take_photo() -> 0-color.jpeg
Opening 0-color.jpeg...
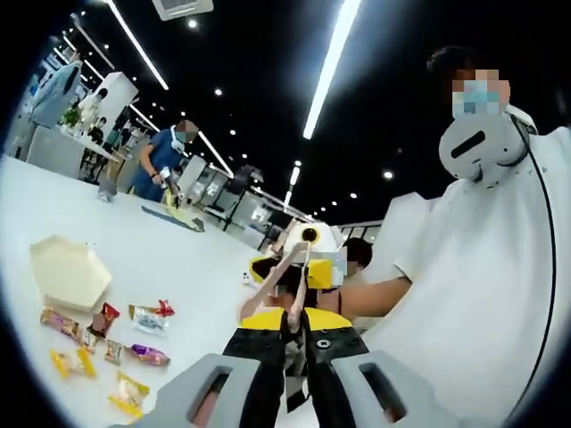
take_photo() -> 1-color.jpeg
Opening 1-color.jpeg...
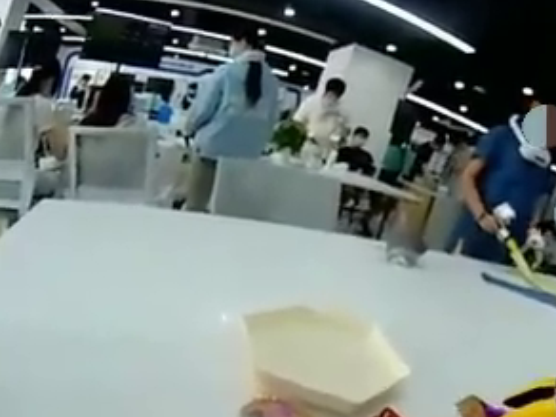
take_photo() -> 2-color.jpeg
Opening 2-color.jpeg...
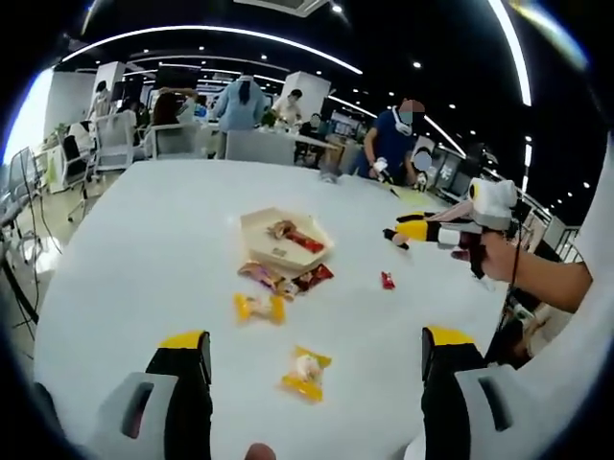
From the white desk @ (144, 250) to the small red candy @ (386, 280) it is 0.52 m.
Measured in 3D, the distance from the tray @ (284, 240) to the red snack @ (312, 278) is 0.13 m.
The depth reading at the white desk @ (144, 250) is 0.30 m.
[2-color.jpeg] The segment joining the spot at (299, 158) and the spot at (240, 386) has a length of 4.53 m.
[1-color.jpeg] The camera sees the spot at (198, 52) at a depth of 6.49 m.
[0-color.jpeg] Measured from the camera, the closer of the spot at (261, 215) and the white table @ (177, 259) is the white table @ (177, 259).
